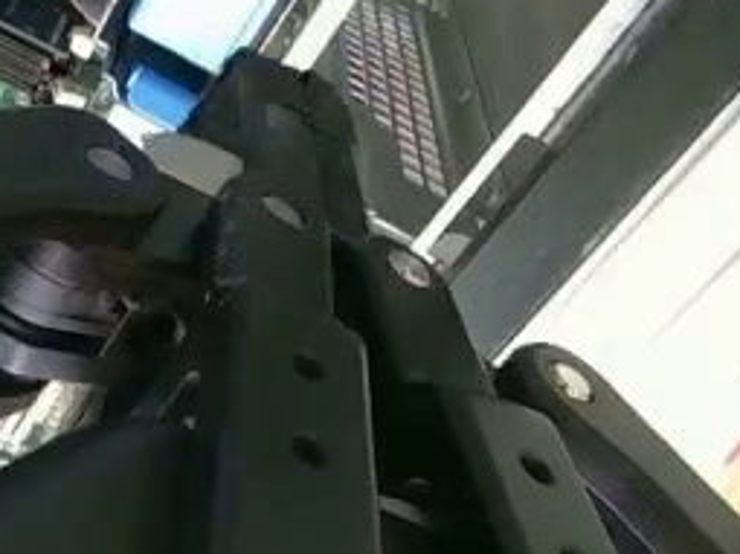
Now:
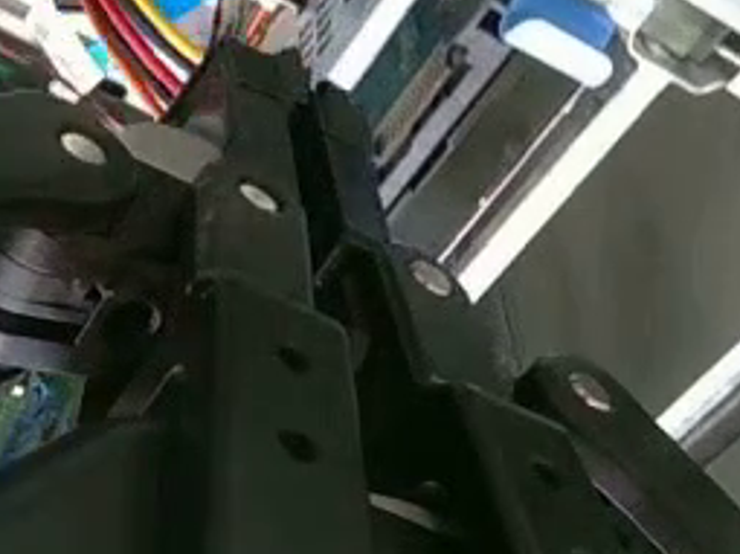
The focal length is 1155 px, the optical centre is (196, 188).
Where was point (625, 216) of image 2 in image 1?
out of view
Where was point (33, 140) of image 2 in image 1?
on the gripper
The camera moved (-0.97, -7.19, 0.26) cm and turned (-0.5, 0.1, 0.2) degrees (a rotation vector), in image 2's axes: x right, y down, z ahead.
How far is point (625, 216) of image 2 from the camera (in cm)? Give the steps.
Same point in image 1: out of view, so can't triangulate
Estimated depth ~ 27.8 cm
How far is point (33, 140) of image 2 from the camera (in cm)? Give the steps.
Same point in image 1: it moves with the camera, so can't triangulate
Estimated depth ~ 11.2 cm
